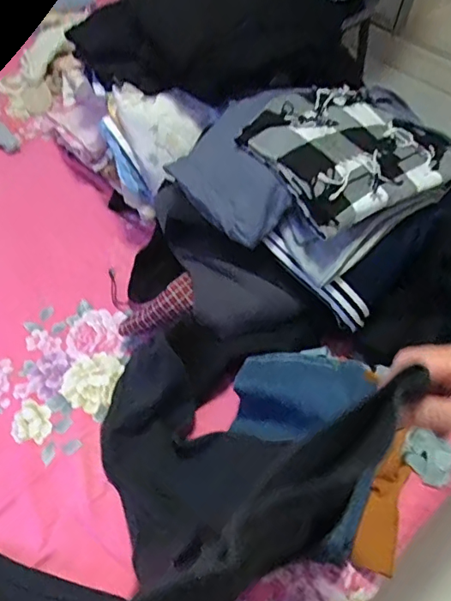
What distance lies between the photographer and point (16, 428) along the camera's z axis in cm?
84.5

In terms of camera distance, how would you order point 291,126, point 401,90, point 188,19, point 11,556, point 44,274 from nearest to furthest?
1. point 11,556
2. point 291,126
3. point 188,19
4. point 44,274
5. point 401,90

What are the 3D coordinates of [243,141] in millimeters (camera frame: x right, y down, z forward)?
(27, -249, 855)

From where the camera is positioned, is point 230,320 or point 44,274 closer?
point 230,320

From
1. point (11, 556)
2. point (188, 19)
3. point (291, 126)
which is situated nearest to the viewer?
point (11, 556)

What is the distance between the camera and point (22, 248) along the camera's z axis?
1118 millimetres

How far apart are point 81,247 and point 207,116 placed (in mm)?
378

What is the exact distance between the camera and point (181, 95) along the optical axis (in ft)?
3.18

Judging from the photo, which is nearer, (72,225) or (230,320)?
(230,320)

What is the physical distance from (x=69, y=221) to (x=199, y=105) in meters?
0.39

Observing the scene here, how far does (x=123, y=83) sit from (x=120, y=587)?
82.9cm

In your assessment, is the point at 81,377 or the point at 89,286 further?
the point at 89,286

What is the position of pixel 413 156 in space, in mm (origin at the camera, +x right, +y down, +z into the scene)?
(303, -231, 890)

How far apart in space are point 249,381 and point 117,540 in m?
0.30

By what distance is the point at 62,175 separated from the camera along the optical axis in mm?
1246

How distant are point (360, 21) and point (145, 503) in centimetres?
201.4

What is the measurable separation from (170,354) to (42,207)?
1.861ft

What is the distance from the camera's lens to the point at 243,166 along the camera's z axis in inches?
33.40

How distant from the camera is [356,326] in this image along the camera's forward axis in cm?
92.9

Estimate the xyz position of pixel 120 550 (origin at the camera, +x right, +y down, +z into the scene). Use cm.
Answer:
(-15.0, 35.8, 73.4)

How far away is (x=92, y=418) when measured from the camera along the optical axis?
34.23 inches

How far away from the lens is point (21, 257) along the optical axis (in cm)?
109.9

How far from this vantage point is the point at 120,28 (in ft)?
3.12
